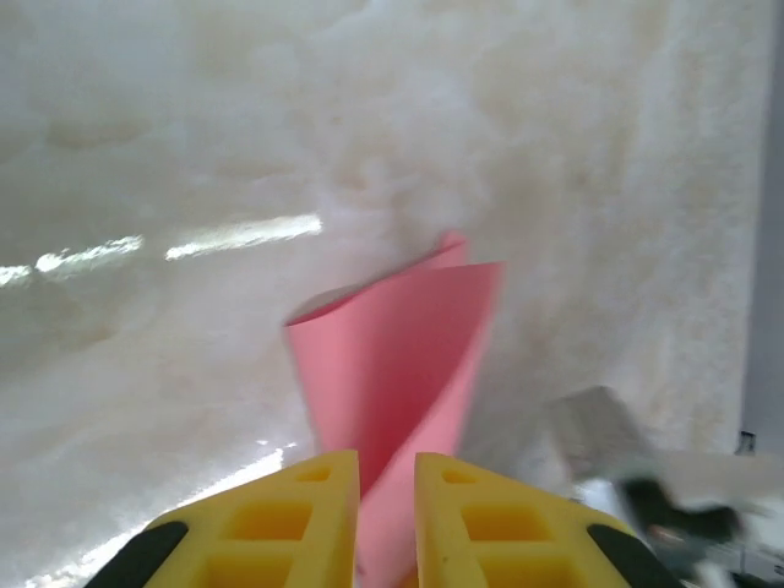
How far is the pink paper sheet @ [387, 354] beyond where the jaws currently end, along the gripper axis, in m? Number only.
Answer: 0.073
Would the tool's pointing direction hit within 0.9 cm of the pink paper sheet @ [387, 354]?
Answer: No.
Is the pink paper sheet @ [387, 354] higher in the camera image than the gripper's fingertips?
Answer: Yes.
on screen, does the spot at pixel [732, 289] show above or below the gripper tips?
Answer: Above.
